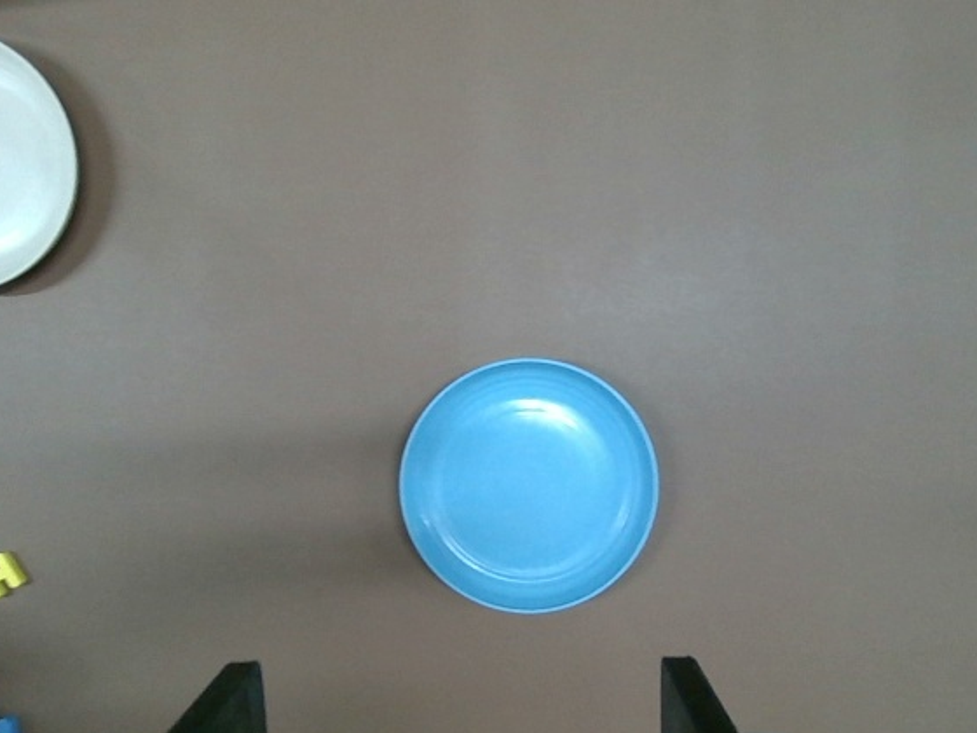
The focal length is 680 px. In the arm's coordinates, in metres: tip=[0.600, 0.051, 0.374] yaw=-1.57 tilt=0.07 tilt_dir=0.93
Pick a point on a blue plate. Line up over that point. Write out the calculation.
Blue plate: at (527, 480)
Spot straight below the gripper: (519, 463)
Gap right in the picture ≈ 0.006 m
Gap up in the picture ≈ -0.014 m
Picture right, in the arm's axes = (cos(yaw), sin(yaw)) = (cos(-1.57), sin(-1.57)) = (0.001, -1.000)
Picture up, in the arm's axes = (-sin(yaw), cos(yaw)) = (1.000, 0.001)
Move = gap right × picture right + gap up × picture up = 0.006 × (0.001, -1.000) + (-0.014) × (1.000, 0.001) = (-0.014, -0.006) m
New position = tip + move = (0.600, 0.051) + (-0.014, -0.006) = (0.586, 0.045) m
Length of the move = √((-0.014)² + (-0.006)²) = 0.015 m
Already lined up (within 0.02 m)? 0.015 < 0.02, so yes
